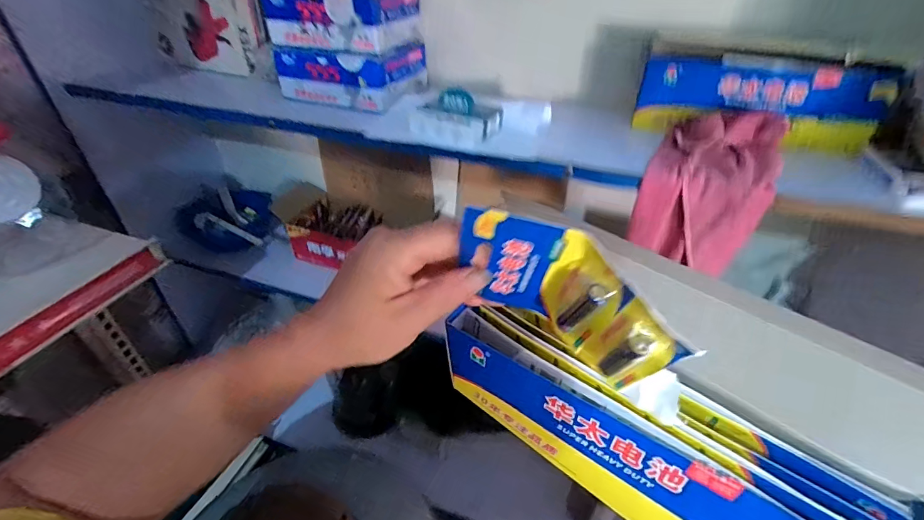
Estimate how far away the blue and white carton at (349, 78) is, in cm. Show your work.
Edge pixels: (278, 81), (427, 75)
Actual span ≈ 22.1 cm
Apparent span = √((427 − 278)² + (81 − 75)²) = 149 px
Focal length ≈ 410 px
Depth = focal length × actual span / apparent span = 410 × 22.1 / 149 = 60.8 cm
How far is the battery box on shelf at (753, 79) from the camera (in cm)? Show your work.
Edge pixels: (642, 73), (893, 105)
Actual span ≈ 30.0 cm
Apparent span = √((893 − 642)² + (105 − 73)²) = 253 px
Depth = focal length × actual span / apparent span = 410 × 30.0 / 253 = 48.6 cm
